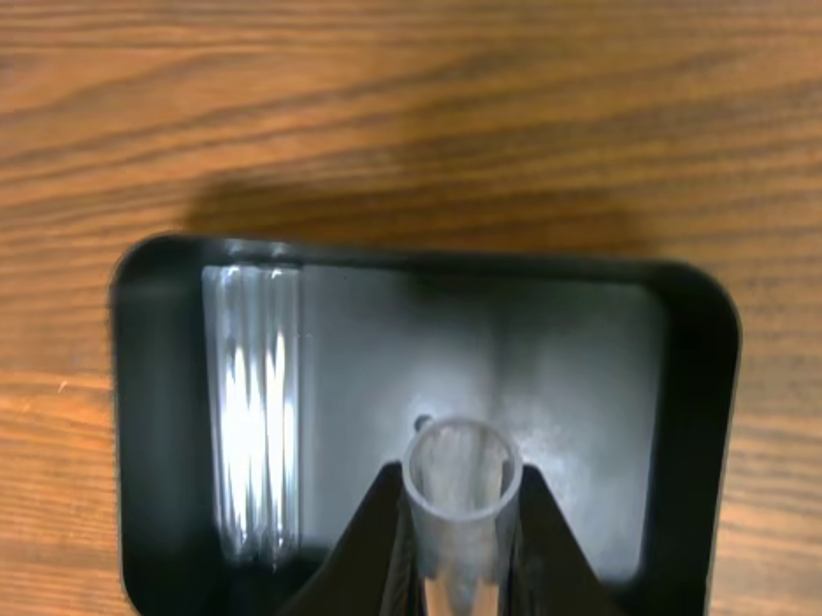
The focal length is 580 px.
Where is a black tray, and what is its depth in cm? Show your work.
Pixel: (701, 437)
Opposite edges: (118, 432), (725, 434)
Apparent size = √((725 - 118)² + (434 - 432)²) = 607 px
Actual size ≈ 18.7 cm
Distance from the camera = focal length · actual size / apparent size = 580 · 18.7 / 607 = 17.9 cm
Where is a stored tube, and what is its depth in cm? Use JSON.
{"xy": [253, 422], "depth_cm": 21.7}
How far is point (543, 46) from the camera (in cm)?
19.5
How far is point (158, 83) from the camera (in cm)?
21.3
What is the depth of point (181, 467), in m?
0.205
